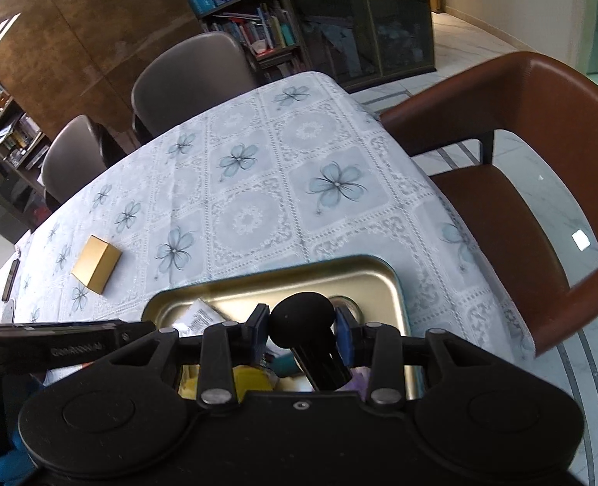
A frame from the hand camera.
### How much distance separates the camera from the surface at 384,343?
84 mm.

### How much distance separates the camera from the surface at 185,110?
1018 mm.

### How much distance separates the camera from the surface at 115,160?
1029 mm.

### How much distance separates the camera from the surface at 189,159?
514 mm.

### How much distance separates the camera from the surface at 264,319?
127 mm.

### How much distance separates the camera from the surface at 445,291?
264 mm.

